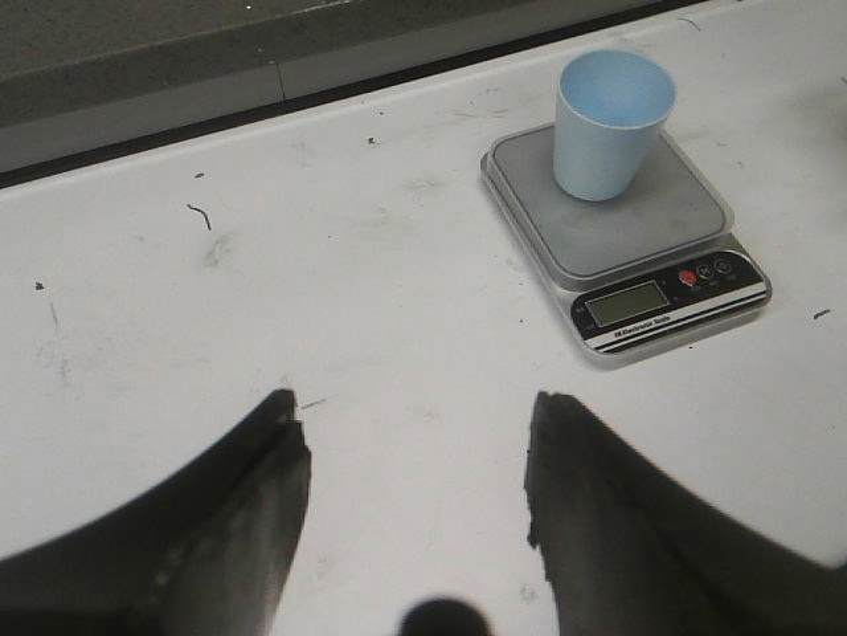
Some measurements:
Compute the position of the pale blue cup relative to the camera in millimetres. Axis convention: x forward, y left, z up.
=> (459, -135, 135)
